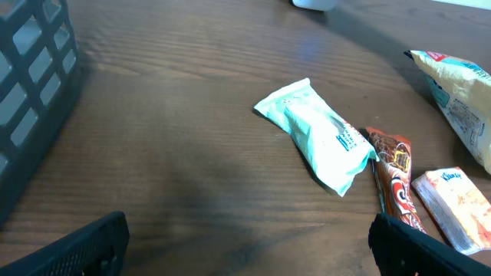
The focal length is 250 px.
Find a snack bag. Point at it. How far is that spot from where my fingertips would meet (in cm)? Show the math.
Where the fingertips would meet: pixel (244, 226), depth ≈ 9.5 cm
Snack bag: pixel (336, 149), depth ≈ 22.9 cm
Ahead = object depth - fingertip depth = 22.9 - 9.5 = 13.4 cm
Right of the fingertips ≈ 8.3 cm
Down from the fingertips ≈ -2.3 cm
Distance = √(ahead² + right² + down²) = √(13.4² + 8.3² + (-2.3)²) = 15.9 cm
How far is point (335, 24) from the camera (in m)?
0.442
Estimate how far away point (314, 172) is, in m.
0.231
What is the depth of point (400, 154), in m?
0.247
